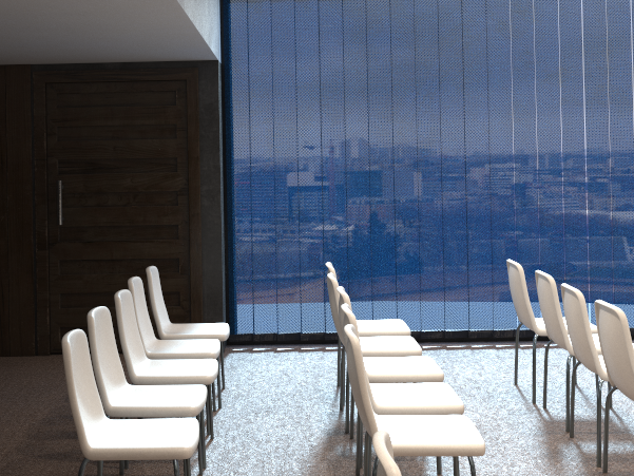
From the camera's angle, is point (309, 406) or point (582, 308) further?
point (309, 406)

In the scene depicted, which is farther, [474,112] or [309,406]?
[474,112]

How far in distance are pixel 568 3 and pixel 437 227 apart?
2.22 metres

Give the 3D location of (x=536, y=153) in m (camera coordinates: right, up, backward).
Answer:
(1.88, 0.73, -8.05)

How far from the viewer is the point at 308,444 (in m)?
5.36

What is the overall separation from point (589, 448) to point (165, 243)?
3.86m

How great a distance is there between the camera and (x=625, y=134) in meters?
8.03

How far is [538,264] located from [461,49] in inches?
77.2

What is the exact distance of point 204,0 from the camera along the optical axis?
634 cm

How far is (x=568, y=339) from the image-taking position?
5599 mm

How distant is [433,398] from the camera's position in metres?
4.57

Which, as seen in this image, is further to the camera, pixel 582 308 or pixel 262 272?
pixel 262 272

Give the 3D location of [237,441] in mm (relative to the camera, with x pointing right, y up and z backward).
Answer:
(-458, -1159, -5425)

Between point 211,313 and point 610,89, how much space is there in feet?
12.8

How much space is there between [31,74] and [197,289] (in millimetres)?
2301

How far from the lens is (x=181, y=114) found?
7.68 metres

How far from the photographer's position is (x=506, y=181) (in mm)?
8034

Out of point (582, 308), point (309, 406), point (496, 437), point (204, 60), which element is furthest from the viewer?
point (204, 60)

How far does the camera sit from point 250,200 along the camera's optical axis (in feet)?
26.2

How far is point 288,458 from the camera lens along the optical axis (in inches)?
202

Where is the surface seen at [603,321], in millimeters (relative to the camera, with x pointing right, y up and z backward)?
(1366, -389, -4574)

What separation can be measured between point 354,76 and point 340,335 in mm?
2970

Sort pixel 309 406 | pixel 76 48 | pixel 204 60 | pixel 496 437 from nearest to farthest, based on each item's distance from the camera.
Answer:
pixel 496 437
pixel 309 406
pixel 76 48
pixel 204 60
